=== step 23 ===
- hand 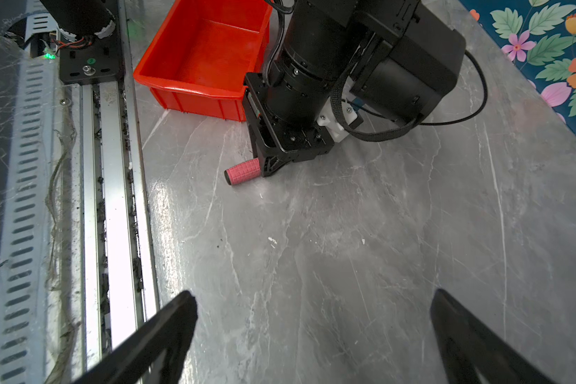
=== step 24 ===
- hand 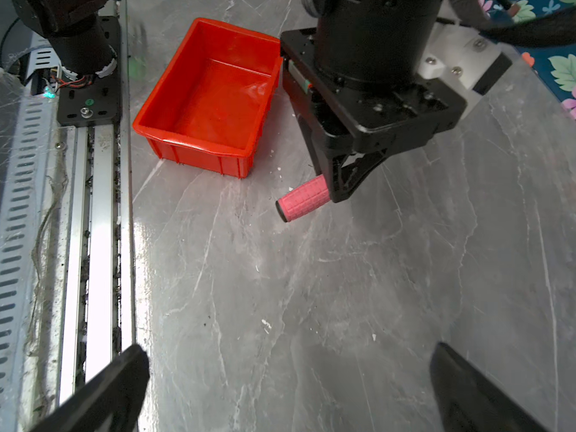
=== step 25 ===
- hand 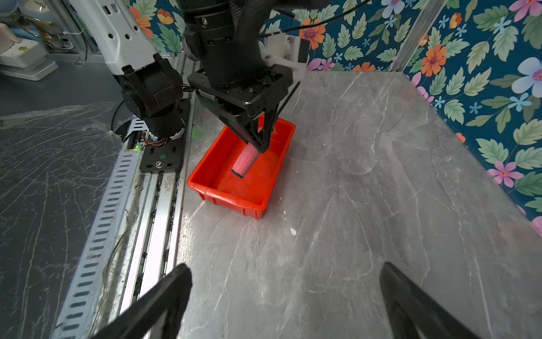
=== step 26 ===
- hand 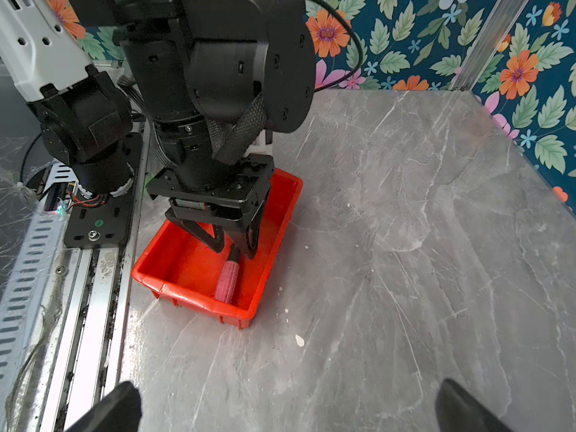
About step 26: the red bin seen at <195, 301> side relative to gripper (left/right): Left
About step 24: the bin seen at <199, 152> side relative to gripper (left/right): Left
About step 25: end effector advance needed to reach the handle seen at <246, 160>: 17.7 cm
